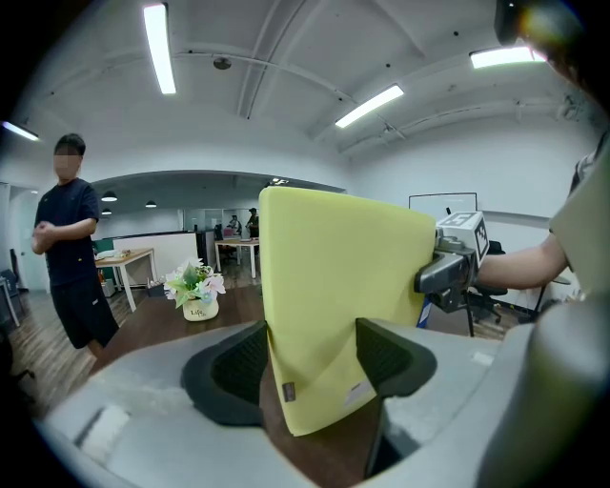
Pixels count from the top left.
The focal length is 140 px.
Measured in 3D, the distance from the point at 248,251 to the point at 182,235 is 247 cm.
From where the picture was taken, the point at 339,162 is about 341 cm away.
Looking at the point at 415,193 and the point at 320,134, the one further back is the point at 320,134.
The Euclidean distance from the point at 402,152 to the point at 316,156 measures 191 cm.
